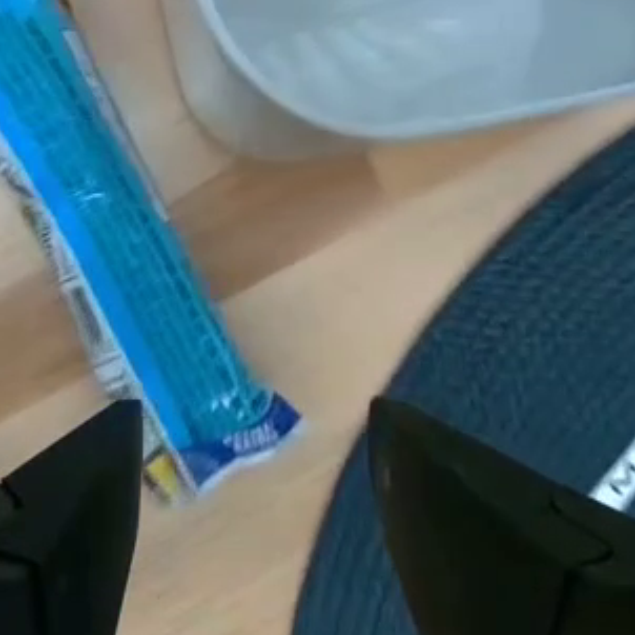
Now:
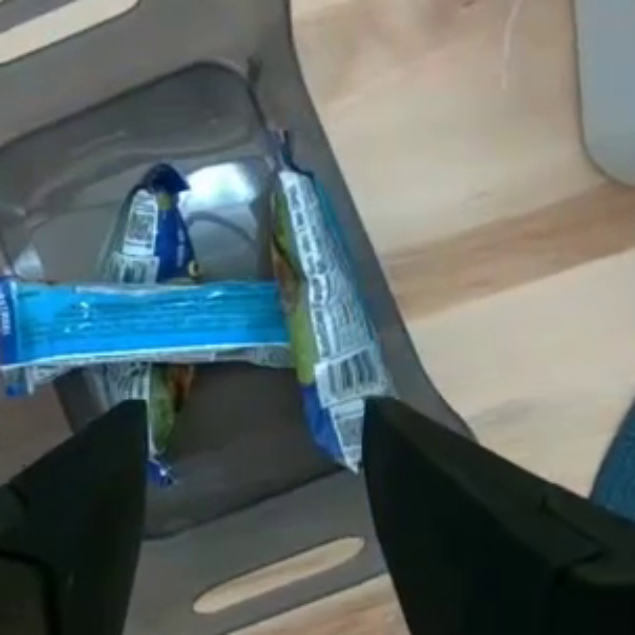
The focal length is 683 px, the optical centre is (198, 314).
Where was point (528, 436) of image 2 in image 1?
[186, 584]
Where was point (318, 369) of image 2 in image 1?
out of view
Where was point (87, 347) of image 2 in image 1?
out of view
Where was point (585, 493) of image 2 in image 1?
out of view
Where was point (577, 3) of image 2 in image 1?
out of view
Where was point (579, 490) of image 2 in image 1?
out of view
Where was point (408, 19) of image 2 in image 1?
out of view
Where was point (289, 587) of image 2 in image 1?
out of view
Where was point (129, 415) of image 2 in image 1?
on the gripper
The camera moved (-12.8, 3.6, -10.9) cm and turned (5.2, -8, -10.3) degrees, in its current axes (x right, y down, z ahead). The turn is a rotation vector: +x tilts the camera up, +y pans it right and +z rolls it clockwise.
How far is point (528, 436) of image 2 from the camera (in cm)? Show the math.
Same point in image 1: (186, 584)
Lens distortion: small
With the camera's turn undone = (186, 584) rotated by (-5.2, 8, 10.3) degrees = (227, 661)
Parallax in x = 227 - 528 = -301 px
Pixels from centre = 227 - 198 = 29 px
Depth = (focal length * move right - pixels from centre * move ahead) / parallax = (683 * (-12.8) - 29 * (-10.9)) / (-301) = (-8742.4 - (-316.1)) / (-301) = -8426.3 / (-301) = 28.0 cm
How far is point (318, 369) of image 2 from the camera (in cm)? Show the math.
Same point in image 1: out of view, so can't triangulate
Depth ~ 24.4 cm
